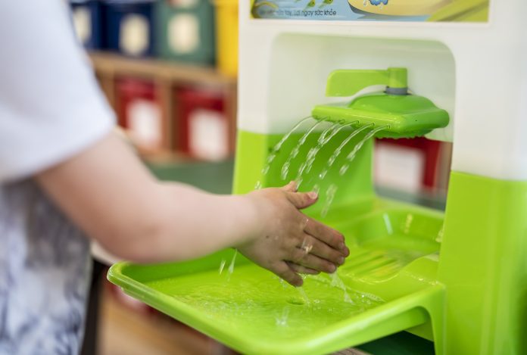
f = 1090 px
Question: How far does the camera sit from the red storage bin located at (203, 124)? No need to be exact. Tell me briefly.
Answer: Around 301 centimeters.

Question: Camera distance of the point at (29, 11)? No need to be exact. Tell me briefly.
Answer: Its depth is about 124 centimeters.

Question: Which is at less depth: the point at (126, 23) or the point at (394, 172)? Tell me briefly.
Answer: That's the point at (394, 172).

Question: How far back from the lens is the point at (444, 108)? No need to be exact. Tell me briefly.
Answer: About 151 centimeters from the camera.

Question: Say whether the wooden shelf is located less than 600 centimeters from the camera that shot this. Reply YES or NO.
Answer: YES.

